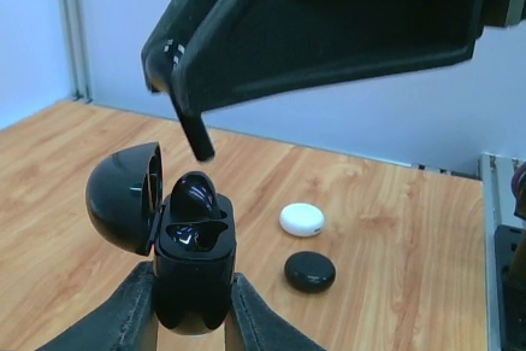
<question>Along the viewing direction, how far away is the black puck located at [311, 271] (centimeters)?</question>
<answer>44.5</answer>
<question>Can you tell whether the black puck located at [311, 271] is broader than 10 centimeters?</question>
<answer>No.</answer>
